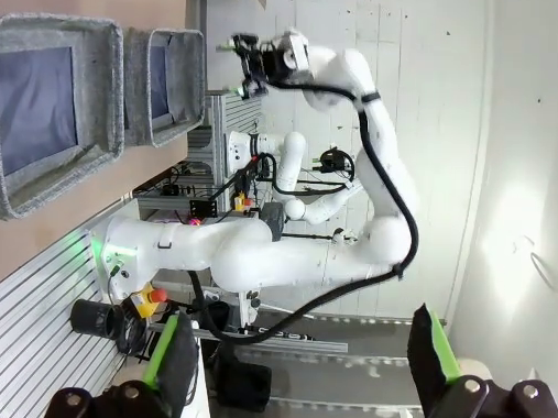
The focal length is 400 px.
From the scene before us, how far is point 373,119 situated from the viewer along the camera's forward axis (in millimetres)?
734

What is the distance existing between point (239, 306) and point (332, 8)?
8.559 ft

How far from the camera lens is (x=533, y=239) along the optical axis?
232.2 centimetres

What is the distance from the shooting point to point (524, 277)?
2399 mm

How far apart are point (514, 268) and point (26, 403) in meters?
2.982

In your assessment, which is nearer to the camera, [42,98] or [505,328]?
[42,98]

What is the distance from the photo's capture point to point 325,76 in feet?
2.659

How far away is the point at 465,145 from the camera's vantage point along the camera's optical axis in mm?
3328

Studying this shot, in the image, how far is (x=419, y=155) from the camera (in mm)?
3468

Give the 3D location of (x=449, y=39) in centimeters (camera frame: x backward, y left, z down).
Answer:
(-307.4, -149.1, -149.6)

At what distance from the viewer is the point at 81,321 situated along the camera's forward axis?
79.4cm

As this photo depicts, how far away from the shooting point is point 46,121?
0.497 meters

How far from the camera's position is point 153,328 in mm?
1183

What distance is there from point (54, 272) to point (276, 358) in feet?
10.737

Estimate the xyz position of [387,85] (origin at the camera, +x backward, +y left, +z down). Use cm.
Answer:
(-333.8, -96.1, -109.6)

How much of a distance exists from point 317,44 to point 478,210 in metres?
2.101

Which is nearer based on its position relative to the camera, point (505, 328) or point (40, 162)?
point (40, 162)

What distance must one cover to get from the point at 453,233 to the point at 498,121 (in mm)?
1187

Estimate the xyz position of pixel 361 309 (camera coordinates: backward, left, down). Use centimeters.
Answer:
(-415.8, -89.0, 108.2)

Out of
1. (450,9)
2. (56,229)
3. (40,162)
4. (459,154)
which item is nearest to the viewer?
(40,162)

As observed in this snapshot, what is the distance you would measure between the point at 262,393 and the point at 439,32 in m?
3.328

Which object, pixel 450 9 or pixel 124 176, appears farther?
pixel 450 9

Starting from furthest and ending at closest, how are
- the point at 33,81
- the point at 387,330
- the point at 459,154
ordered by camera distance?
the point at 387,330
the point at 459,154
the point at 33,81
